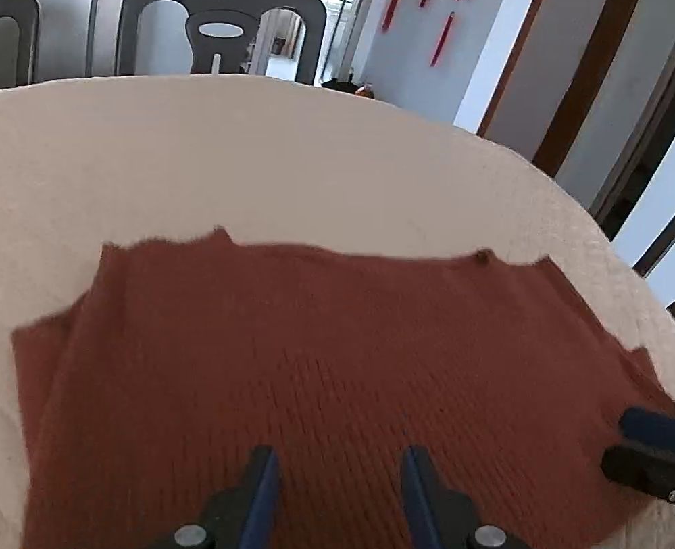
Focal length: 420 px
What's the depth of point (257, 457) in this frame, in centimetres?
10.4 centimetres from the camera.
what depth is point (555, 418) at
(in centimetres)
Around 17.6 centimetres.
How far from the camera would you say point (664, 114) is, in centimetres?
It's about 199.1 centimetres away.
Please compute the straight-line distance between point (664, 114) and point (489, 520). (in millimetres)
Roughly 3057 millimetres in a straight line.
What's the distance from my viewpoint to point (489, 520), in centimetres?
It's about 12.8 centimetres away.
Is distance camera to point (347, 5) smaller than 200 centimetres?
Nope
